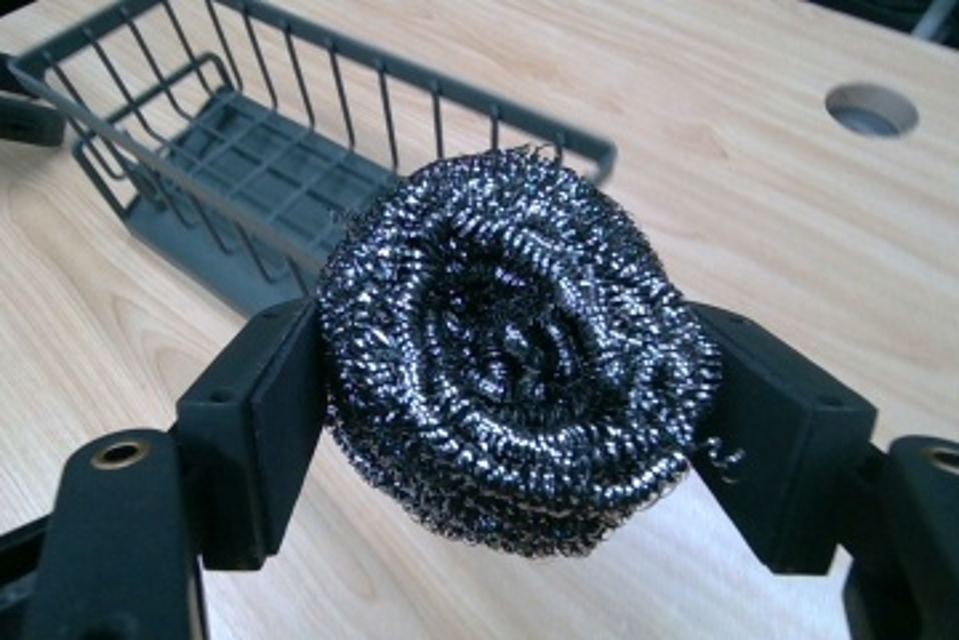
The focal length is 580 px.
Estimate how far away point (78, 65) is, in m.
0.405
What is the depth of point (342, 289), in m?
0.087
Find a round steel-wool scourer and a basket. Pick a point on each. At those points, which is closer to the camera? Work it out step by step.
Round steel-wool scourer: pixel (523, 356), depth ≈ 8.4 cm
Basket: pixel (251, 121), depth ≈ 32.4 cm
Depths: 8.4 < 32.4
Answer: round steel-wool scourer
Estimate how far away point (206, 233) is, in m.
0.301
